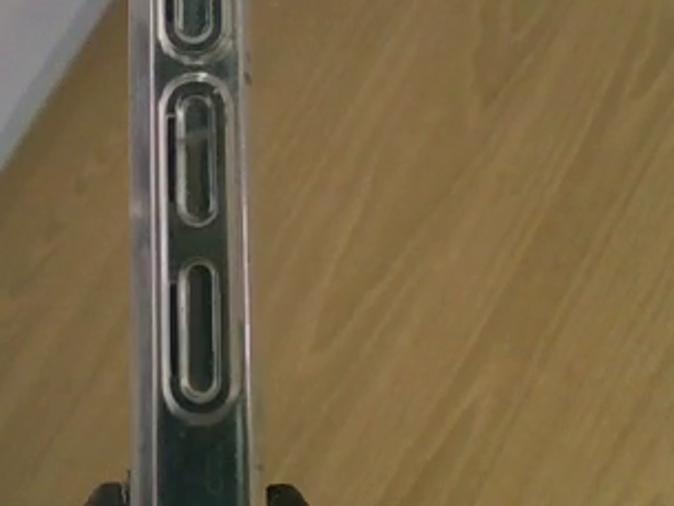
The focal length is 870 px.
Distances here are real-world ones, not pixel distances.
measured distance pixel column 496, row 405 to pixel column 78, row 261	22.2 centimetres.
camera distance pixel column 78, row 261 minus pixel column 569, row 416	9.5 centimetres.
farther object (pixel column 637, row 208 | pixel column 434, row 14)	Pixel column 434, row 14.
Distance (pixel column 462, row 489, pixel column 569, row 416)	4.9 centimetres.
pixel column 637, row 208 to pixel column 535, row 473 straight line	11.4 centimetres.
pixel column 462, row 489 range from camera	34.9 centimetres.
